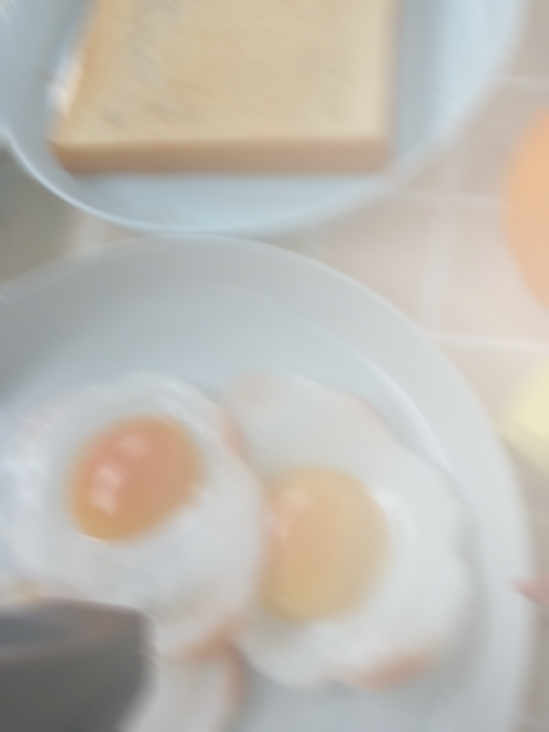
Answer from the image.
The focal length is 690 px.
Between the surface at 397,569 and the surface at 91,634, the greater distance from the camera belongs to the surface at 397,569.
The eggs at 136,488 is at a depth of seventeen centimetres.
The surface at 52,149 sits twenty-four centimetres from the camera.
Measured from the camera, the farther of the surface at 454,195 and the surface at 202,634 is the surface at 454,195.
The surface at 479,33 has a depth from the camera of twenty-three centimetres.
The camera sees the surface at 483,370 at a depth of twenty centimetres.
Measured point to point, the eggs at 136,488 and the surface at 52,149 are thirteen centimetres apart.
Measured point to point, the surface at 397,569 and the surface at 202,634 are five centimetres apart.
